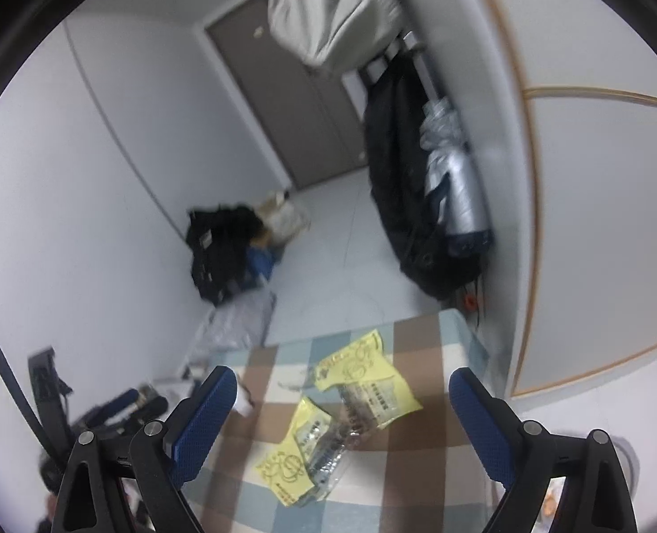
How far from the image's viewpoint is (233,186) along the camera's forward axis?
6.123 ft

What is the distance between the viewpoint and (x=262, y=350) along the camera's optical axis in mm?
448

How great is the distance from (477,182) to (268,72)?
7.764 feet

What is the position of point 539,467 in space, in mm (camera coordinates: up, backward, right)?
(-50, -39, 53)

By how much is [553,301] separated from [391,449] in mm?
280

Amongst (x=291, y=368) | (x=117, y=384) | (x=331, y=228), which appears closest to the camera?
(x=291, y=368)

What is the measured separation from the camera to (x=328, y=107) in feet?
6.84

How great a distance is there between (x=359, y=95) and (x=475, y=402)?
241.2 centimetres

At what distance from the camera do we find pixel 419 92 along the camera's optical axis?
32.8cm

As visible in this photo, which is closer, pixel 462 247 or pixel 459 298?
pixel 462 247

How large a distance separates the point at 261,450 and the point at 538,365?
485 mm

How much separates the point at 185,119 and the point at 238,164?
1.970 feet

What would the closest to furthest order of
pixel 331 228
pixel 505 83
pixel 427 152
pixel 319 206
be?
1. pixel 505 83
2. pixel 427 152
3. pixel 331 228
4. pixel 319 206

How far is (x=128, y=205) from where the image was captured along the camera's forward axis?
3.396ft

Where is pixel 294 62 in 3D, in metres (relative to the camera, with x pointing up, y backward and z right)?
(1.742, -1.843, -0.314)

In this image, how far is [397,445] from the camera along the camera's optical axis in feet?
0.78

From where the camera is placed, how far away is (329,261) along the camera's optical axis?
4.598 feet

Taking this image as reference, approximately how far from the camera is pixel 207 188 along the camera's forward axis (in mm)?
1599

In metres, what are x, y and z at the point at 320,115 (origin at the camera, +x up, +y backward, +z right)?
(1.326, -2.135, -0.089)

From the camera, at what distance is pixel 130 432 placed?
155mm

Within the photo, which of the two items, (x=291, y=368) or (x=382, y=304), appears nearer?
(x=291, y=368)

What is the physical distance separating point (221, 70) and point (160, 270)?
6.306 ft

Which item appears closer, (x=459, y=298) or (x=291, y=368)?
(x=291, y=368)
